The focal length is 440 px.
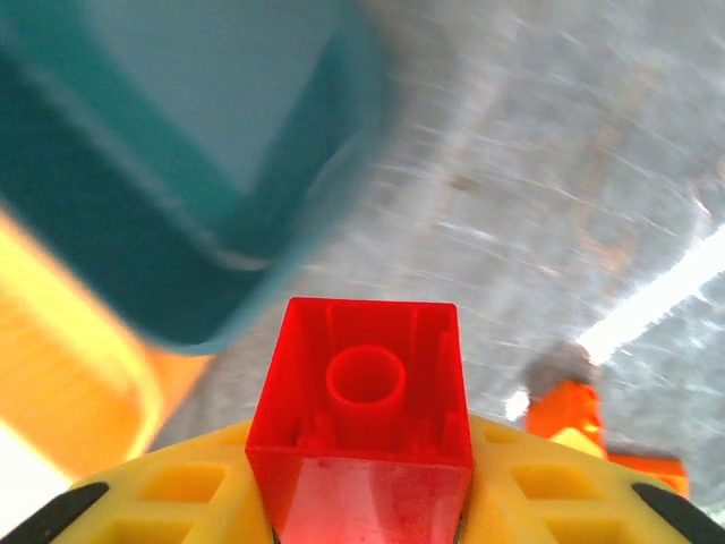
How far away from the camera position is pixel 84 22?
211 millimetres

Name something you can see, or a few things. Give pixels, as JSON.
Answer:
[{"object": "red lego", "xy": [363, 397]}]

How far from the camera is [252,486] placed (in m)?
0.064

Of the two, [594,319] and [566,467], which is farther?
[594,319]

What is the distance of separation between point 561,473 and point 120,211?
0.223 metres

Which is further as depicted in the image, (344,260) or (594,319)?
(344,260)

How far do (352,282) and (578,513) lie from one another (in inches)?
6.62

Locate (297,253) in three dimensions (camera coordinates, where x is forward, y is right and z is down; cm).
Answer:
(22.0, -3.5, -0.7)

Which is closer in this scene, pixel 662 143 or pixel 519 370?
pixel 662 143

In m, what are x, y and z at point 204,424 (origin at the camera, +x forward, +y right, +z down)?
(0.313, -0.116, 0.111)

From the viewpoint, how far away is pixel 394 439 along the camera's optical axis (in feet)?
0.257

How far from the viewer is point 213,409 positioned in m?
0.302

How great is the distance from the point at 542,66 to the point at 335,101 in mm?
80

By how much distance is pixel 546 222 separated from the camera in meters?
0.175

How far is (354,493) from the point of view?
2.64 inches

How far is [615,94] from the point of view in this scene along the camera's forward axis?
15.0cm

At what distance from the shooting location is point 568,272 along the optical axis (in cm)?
18.0

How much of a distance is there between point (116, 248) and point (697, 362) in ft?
0.839
